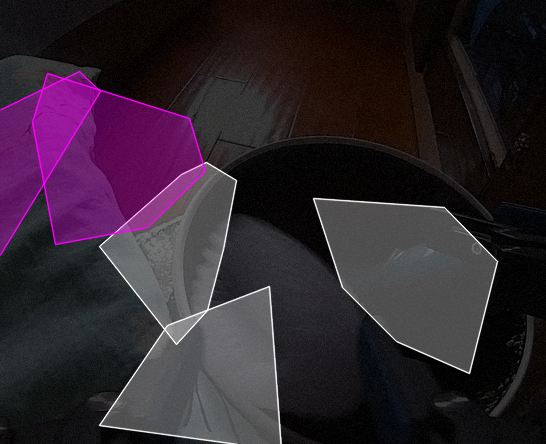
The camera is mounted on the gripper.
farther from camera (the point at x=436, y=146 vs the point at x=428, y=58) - the point at x=428, y=58
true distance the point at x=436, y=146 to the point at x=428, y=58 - 14 inches
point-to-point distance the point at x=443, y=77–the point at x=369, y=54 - 24 inches
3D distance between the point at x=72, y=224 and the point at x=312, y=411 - 5 inches
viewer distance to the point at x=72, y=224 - 6 inches
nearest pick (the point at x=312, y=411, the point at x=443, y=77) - the point at x=312, y=411
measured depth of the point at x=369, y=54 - 56 inches
